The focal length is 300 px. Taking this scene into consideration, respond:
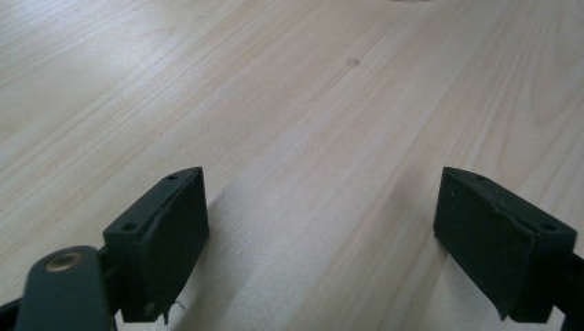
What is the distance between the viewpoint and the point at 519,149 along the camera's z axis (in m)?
0.118

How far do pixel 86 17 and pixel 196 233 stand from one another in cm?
15.5

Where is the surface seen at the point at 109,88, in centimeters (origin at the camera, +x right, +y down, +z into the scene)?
(-8.6, -3.6, 14.0)

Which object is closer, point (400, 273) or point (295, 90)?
point (400, 273)

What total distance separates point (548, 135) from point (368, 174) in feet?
0.254

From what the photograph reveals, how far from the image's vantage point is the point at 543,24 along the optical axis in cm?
15.4

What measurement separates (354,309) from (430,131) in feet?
0.252

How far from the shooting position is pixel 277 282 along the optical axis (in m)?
0.096

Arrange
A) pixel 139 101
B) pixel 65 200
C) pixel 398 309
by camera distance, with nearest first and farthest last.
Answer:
pixel 398 309, pixel 65 200, pixel 139 101

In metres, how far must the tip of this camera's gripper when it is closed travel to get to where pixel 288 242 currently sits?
0.024

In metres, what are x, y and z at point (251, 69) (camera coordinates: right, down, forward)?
(-0.020, -0.046, 0.144)

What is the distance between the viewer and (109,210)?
11.1cm

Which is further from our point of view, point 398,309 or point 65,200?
point 65,200

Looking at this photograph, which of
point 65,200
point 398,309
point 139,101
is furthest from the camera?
point 139,101

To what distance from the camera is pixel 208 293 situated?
96mm

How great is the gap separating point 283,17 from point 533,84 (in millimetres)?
125

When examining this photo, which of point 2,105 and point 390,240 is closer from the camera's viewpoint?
point 390,240

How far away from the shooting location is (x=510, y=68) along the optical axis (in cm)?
14.0

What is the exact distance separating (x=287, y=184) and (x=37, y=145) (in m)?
0.108

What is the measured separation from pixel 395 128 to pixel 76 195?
0.425 ft

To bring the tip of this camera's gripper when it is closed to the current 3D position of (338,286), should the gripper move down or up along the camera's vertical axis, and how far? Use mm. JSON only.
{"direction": "down", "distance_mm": 31}

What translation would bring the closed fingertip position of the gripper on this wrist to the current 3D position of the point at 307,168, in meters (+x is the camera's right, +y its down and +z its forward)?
(-0.004, -0.006, 0.003)

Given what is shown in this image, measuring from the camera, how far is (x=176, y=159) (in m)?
0.121

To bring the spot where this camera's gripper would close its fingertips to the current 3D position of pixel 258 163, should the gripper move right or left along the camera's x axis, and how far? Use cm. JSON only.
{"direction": "left", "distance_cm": 2.3}

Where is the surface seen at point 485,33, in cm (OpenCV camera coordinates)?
(9.9, -6.8, 15.2)

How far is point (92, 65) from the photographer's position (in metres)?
0.147

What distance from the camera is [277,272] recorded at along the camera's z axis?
9.8 centimetres
